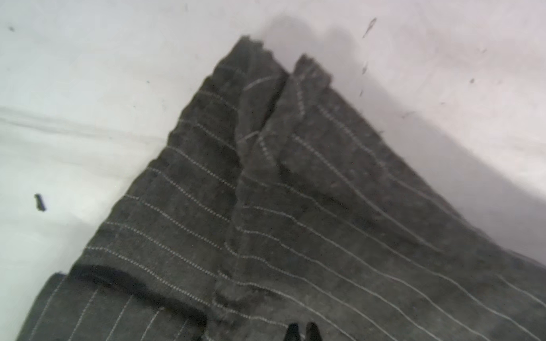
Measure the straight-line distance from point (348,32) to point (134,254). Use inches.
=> It's about 4.5 in.
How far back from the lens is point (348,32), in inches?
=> Looks like 3.9 in.
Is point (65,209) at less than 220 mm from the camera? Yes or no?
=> Yes
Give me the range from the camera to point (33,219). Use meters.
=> About 0.119 m.
